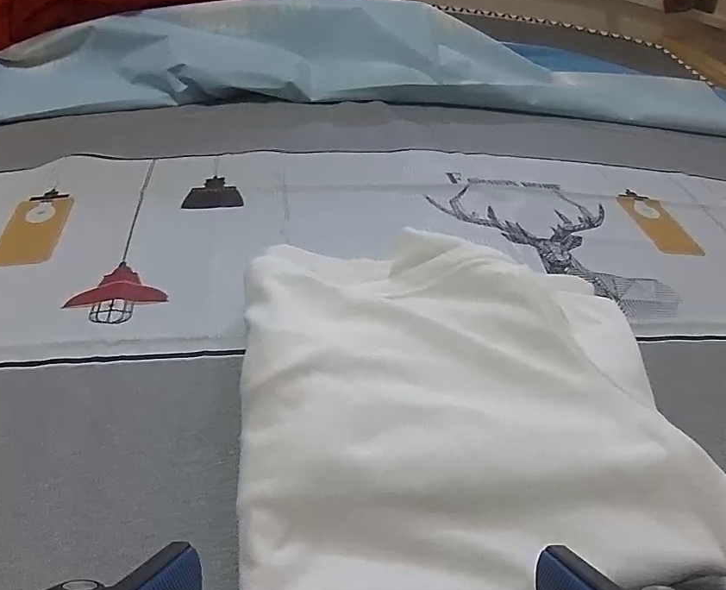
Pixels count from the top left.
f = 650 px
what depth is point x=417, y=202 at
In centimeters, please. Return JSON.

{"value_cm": 61.7}

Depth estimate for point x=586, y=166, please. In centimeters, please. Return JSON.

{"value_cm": 74.2}

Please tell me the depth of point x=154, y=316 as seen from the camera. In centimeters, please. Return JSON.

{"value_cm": 44.7}

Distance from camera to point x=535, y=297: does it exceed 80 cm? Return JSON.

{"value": false}

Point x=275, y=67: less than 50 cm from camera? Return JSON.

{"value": false}

